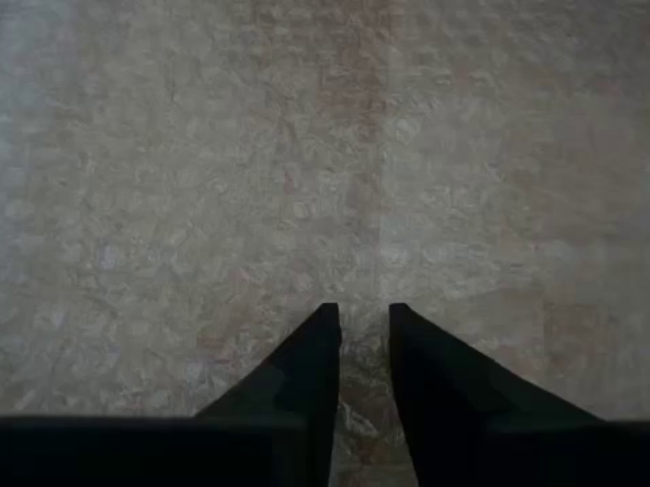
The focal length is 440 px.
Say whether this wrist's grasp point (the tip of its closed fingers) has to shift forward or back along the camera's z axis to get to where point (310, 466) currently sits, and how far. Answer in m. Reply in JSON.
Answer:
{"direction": "back", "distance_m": 0.055}

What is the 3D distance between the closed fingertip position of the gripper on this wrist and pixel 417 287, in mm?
18

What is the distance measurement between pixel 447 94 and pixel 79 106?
0.109 meters

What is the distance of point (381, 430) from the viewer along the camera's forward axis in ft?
0.339

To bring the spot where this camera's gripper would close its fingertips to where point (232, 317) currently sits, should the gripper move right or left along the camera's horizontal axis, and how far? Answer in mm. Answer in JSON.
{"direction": "left", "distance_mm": 32}

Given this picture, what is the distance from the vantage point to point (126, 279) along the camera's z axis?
0.115m

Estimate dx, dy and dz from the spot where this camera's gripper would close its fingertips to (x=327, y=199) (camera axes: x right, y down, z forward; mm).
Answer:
(-8, -32, 12)

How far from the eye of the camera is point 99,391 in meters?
0.106

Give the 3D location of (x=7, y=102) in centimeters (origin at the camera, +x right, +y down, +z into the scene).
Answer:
(-9.4, -4.2, 12.7)

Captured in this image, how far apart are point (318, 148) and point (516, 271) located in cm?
6.4

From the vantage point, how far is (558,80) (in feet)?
0.444

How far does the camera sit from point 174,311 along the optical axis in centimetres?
11.2

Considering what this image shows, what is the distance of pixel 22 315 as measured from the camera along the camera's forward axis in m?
0.112

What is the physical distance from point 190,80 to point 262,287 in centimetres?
6.7

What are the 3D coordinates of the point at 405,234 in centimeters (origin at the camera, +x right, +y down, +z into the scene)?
(2.2, -0.2, 11.9)

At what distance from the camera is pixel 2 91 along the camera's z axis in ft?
0.419

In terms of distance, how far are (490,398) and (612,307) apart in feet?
0.249

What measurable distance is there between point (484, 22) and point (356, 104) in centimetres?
5.0

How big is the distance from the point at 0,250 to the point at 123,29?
76mm

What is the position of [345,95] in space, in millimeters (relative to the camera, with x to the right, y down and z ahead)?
(6, -44, 129)

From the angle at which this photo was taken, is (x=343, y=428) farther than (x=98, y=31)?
No

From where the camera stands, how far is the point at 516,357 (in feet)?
0.359

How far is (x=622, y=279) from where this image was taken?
119 millimetres
